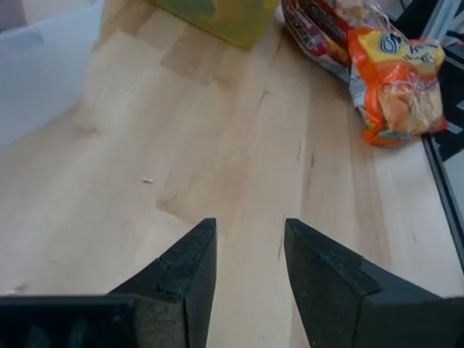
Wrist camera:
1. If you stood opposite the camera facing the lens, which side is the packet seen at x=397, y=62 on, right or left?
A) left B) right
A
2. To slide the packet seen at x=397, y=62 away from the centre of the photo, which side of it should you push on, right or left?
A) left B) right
A
